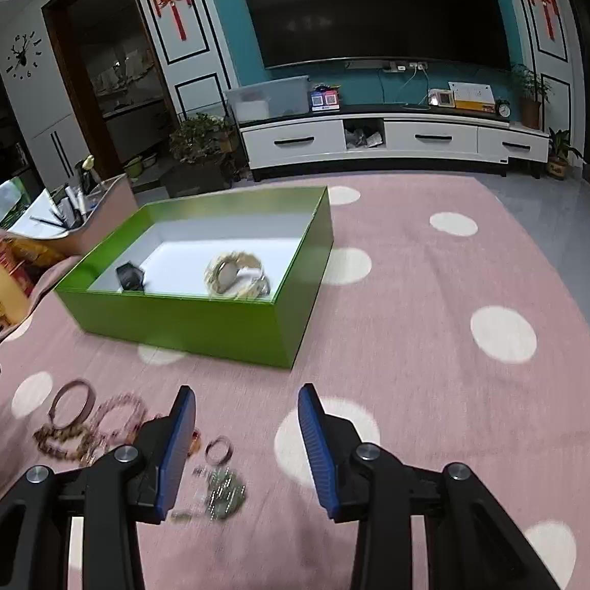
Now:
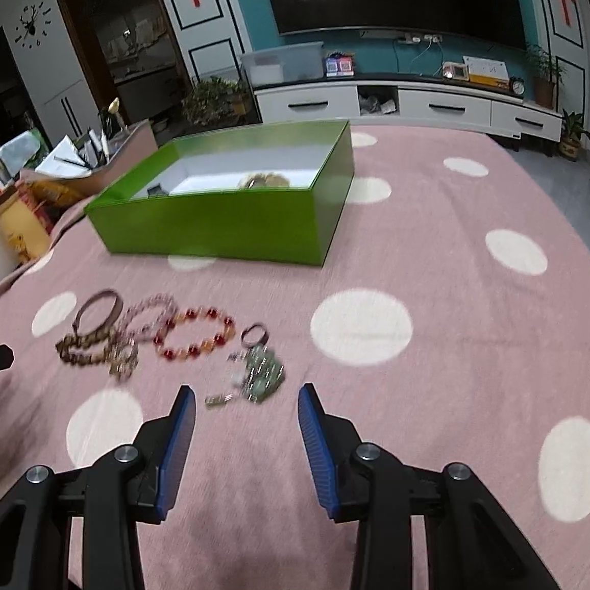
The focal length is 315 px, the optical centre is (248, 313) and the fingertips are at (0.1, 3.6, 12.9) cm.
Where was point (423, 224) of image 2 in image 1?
[404, 309]
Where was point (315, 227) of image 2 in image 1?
[282, 336]
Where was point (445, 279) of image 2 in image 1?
[422, 381]
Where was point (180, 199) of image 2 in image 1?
[143, 298]
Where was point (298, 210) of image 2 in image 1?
[264, 318]
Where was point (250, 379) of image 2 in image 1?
[212, 502]
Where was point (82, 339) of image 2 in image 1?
[58, 432]
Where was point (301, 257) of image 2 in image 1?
[270, 360]
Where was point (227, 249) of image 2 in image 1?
[196, 345]
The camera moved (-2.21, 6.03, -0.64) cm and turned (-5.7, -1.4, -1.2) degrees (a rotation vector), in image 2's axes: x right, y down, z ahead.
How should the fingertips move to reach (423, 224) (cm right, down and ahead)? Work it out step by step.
Same point in image 1: (404, 309)
Lens distortion: too large to triangulate
Depth by eye ≈ 26.6 cm
Right of the camera ≈ 17.2 cm
Down from the camera ≈ -8.7 cm
Offset = (right, down, depth) - fingertips = (17.2, -8.7, 26.6) - (0.1, 3.6, 12.9) = (17.1, -12.3, 13.7) cm
Would closing now pinch that exact spot? no
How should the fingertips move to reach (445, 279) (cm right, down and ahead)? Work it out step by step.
Same point in image 1: (422, 381)
Lens distortion: too large to triangulate
Depth by eye ≈ 21.6 cm
Right of the camera ≈ 15.8 cm
Down from the camera ≈ -2.7 cm
Offset = (right, down, depth) - fingertips = (15.8, -2.7, 21.6) - (0.1, 3.6, 12.9) = (15.7, -6.3, 8.7) cm
Would closing now pinch that exact spot? no
